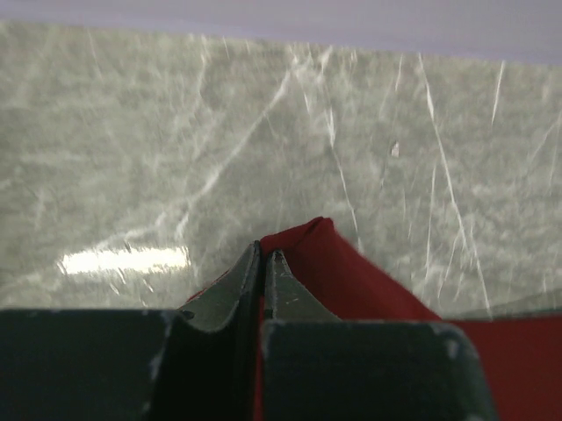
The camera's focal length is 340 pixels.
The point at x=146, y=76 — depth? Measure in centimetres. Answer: 25.9 centimetres
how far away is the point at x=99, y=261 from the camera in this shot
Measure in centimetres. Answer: 23.7 centimetres
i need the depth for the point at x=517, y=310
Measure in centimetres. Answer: 30.2 centimetres
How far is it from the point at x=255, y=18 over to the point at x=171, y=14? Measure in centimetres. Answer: 6.5 centimetres
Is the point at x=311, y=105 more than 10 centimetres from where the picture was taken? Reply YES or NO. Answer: YES
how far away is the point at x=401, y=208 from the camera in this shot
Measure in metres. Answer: 0.290 metres
